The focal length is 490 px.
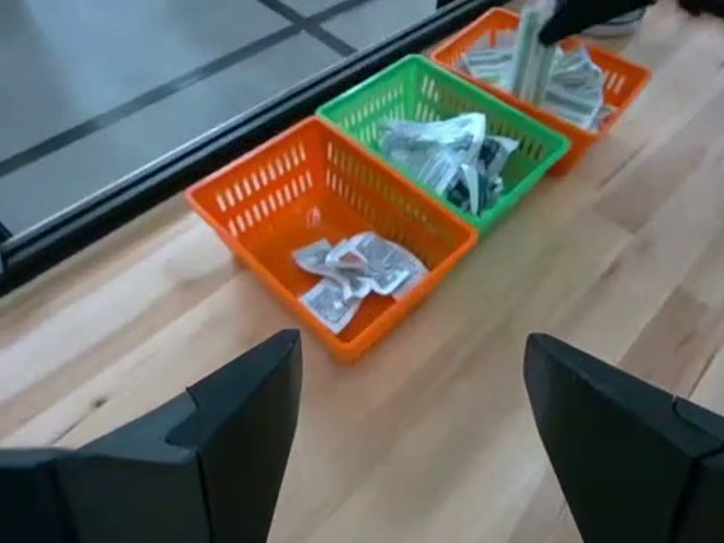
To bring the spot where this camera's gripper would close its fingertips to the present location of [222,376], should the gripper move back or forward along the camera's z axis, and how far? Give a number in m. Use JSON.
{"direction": "back", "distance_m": 0.028}

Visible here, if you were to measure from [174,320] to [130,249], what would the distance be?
0.238ft

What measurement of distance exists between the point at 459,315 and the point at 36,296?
286 mm

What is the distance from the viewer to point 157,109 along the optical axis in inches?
73.01

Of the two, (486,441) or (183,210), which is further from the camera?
(183,210)

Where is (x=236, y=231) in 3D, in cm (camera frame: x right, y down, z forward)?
(-8.9, -2.8, 35.1)

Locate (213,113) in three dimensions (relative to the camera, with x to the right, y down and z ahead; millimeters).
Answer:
(-550, -585, 1831)

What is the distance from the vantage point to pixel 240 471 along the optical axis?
69mm

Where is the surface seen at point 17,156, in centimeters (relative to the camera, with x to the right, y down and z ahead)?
(-118.2, -39.6, 170.2)

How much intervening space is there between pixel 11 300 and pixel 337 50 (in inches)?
78.58

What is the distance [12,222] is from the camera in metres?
1.519

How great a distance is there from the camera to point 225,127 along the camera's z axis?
1.339 ft

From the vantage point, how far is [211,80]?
195.9 cm

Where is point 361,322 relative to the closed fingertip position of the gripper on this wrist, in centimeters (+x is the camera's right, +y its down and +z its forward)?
(-1.4, 1.3, 20.9)

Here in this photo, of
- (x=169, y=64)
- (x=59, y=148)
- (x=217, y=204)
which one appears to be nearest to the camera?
(x=217, y=204)

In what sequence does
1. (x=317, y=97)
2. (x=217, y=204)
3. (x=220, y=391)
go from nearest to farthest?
1. (x=220, y=391)
2. (x=217, y=204)
3. (x=317, y=97)

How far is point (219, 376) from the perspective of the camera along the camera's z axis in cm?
8.1

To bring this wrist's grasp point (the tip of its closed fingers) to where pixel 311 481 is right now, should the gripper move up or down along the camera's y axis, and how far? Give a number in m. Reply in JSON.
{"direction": "down", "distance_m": 0.095}

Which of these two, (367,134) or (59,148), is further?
(59,148)

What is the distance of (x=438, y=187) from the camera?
343mm

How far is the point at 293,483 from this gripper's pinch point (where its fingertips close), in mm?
192

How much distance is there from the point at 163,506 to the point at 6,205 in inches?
74.33

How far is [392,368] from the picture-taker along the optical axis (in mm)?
305

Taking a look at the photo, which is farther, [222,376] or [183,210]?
[183,210]

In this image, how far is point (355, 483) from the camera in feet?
0.875

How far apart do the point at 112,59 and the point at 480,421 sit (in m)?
2.296
